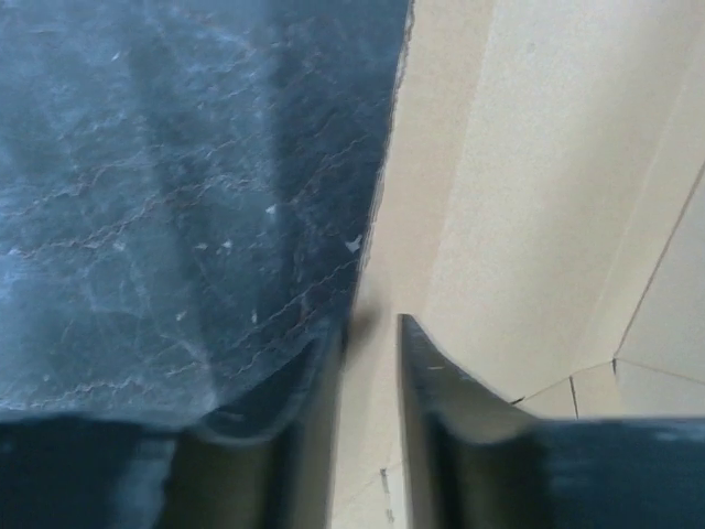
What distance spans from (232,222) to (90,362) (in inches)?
2.92

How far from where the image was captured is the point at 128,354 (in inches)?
6.82

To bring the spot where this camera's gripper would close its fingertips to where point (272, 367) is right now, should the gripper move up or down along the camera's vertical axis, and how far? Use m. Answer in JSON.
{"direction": "down", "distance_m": 0.025}

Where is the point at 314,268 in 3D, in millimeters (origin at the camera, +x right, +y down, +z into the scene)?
(-17, 2, 222)

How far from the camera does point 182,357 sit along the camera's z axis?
0.603ft

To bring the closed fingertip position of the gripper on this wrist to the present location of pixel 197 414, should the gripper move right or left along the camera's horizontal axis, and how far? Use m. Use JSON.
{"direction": "left", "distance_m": 0.064}

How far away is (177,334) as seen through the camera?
184mm

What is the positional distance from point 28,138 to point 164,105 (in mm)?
49

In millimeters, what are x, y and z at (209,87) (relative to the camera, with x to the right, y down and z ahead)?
(-60, -75, 204)

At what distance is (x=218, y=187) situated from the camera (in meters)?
0.200

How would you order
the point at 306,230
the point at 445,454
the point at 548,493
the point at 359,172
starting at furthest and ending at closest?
the point at 359,172 → the point at 306,230 → the point at 445,454 → the point at 548,493

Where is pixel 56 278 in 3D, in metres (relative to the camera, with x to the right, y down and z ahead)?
(-0.099, 0.005, 0.163)

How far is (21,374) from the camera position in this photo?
0.155m

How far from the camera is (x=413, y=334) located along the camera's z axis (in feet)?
0.410

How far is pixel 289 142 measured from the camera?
0.733 feet

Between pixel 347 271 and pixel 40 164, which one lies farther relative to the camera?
pixel 347 271

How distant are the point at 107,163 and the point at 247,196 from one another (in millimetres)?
54

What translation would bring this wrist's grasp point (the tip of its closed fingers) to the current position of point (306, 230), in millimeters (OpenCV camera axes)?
(-26, -35, 74)

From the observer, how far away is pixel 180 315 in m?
0.185

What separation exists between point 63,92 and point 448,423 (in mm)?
176

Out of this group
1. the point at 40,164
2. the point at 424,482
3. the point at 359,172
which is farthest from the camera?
the point at 359,172

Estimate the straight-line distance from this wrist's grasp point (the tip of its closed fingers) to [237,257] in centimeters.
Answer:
7.7

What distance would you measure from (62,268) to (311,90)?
0.444 feet

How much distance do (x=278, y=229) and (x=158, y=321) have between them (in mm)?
64

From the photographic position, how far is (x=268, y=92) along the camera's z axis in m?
0.220

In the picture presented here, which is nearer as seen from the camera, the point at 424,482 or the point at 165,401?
the point at 424,482

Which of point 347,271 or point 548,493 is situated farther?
point 347,271
